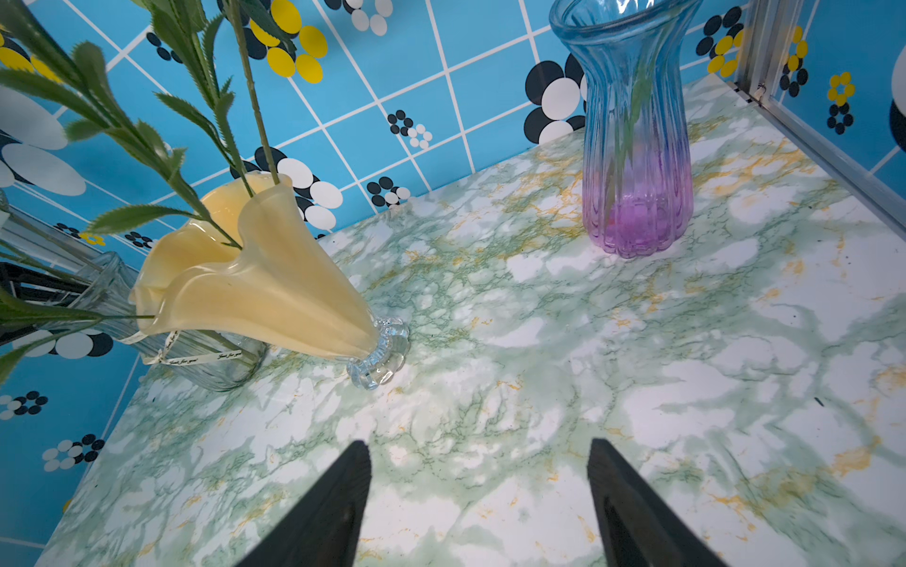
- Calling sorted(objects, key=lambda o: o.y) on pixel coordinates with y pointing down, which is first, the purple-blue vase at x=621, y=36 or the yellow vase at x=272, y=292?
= the purple-blue vase
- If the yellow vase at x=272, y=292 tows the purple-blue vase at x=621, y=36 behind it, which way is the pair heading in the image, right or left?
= left
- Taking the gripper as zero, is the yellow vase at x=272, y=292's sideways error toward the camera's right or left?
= left
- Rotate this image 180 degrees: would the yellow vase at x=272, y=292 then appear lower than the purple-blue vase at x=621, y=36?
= no
